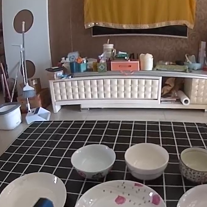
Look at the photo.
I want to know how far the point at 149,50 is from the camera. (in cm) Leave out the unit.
199.0

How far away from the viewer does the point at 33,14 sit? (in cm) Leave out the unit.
201.7

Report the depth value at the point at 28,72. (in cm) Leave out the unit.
227.7

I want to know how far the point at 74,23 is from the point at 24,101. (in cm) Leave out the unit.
101.0

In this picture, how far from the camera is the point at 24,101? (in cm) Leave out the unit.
190.7

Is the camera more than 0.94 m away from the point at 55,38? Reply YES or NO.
YES.

